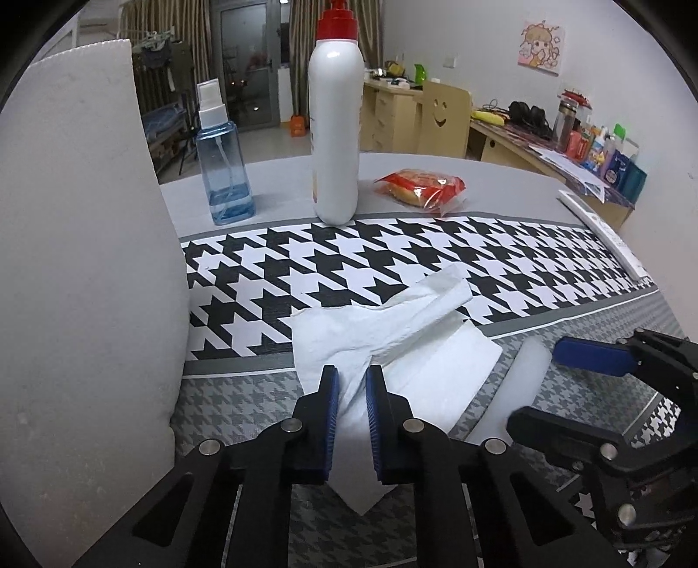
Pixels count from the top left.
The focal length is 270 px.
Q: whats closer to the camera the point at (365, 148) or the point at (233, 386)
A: Looks like the point at (233, 386).
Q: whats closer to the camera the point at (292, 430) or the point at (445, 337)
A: Looks like the point at (292, 430).
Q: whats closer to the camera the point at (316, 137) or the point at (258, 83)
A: Looks like the point at (316, 137).
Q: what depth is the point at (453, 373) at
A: The camera is 0.130 m from the point at (453, 373).
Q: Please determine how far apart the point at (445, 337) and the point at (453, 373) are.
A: It's about 0.021 m.
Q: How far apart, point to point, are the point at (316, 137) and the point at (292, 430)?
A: Roughly 0.171 m in a straight line.
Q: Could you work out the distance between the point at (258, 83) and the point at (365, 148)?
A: The distance is about 1.969 m.
